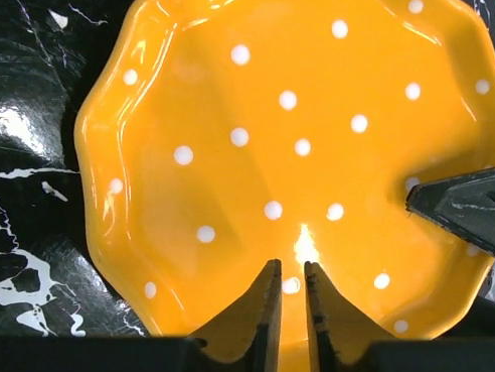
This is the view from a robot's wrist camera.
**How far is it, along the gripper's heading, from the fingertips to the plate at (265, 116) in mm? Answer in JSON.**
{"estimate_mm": 65}

